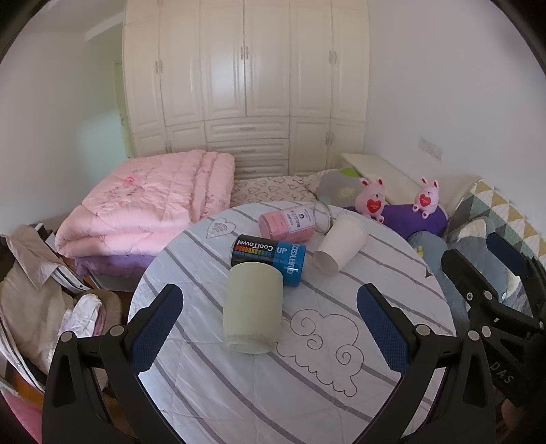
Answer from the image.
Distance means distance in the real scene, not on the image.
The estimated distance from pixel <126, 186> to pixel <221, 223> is 37.2in.
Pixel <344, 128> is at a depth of 71.2in.
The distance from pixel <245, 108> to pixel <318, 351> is 74.8in.
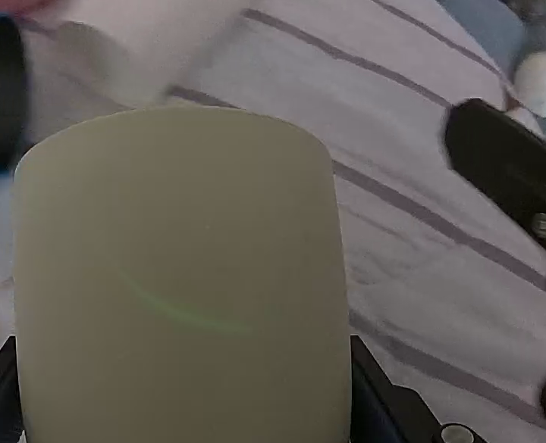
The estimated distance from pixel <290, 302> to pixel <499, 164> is 2.1in.
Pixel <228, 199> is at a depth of 3.1in.
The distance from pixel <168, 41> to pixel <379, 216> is 4.3in.
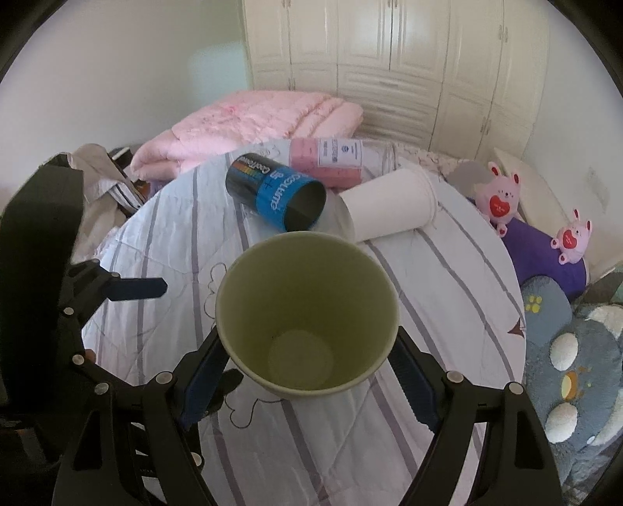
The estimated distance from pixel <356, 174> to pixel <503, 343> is 9.8in.
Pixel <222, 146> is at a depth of 30.7in.
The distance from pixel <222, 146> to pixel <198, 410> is 36.0in.
